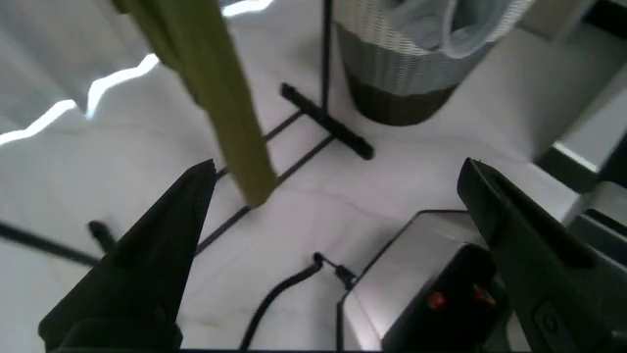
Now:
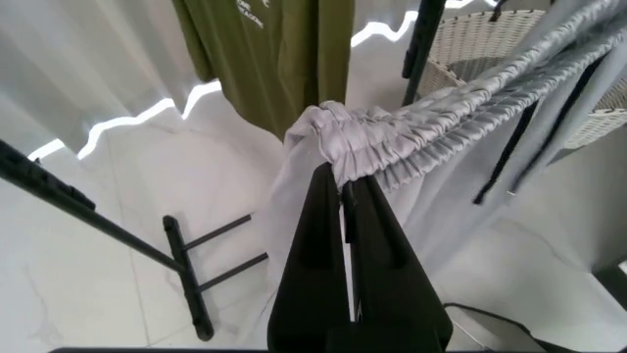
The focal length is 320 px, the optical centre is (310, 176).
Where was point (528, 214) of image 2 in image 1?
[467, 125]
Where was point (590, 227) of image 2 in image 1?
[521, 124]
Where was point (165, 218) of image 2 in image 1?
[90, 224]
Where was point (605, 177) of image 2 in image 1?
[522, 79]
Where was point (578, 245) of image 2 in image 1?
[516, 142]
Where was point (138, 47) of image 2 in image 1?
[1, 34]
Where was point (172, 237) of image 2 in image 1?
[104, 242]
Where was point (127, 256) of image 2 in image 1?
[54, 281]
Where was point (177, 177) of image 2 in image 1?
[97, 180]
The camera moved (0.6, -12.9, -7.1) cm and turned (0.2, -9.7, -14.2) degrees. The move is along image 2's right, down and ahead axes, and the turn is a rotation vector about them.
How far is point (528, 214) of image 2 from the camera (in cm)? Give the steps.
Match in image 1: (467, 125)
Lens distortion: small
With the camera's turn undone = (467, 125) rotated by (-0.2, 9.7, 14.2) degrees = (549, 172)
Disparity in y = 172 - 214 = -42 px
Pixels from centre = 172 - 176 = -4 px
Depth = (focal length × move down - pixels from centre × move ahead) / disparity = (320 × (-12.9) - (-4) × (-7.1)) / (-42) = (-4128 - 28.4) / (-42) = -4156.4 / (-42) = 99.0 cm
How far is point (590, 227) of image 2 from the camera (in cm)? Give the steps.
Match in image 1: (521, 124)
Lens distortion: too large to triangulate
Depth ≈ 94.8 cm
